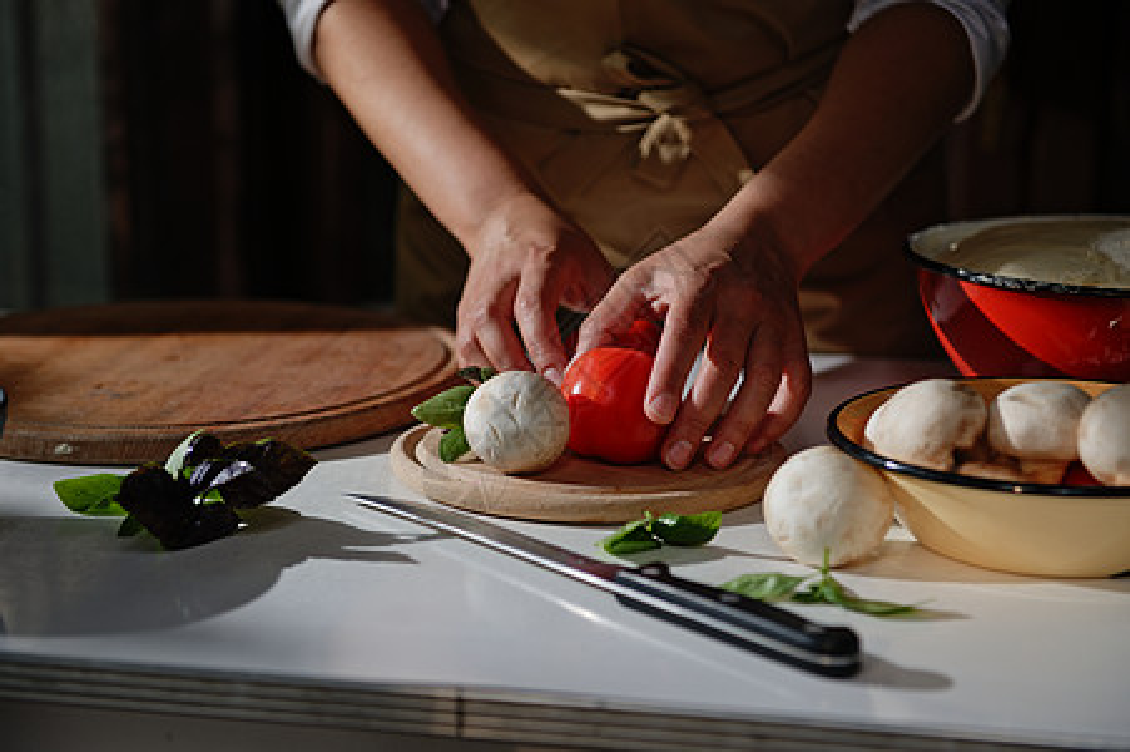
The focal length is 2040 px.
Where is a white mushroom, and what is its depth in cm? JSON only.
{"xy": [828, 507], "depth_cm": 106.1}
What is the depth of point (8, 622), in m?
1.016
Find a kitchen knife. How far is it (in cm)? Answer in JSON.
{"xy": [660, 595], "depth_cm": 101.2}
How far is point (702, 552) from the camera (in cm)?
111.4
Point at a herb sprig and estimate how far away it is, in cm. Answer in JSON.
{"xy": [191, 490], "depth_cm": 112.1}
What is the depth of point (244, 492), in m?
1.126
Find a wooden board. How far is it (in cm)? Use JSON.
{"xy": [577, 482], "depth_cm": 118.3}
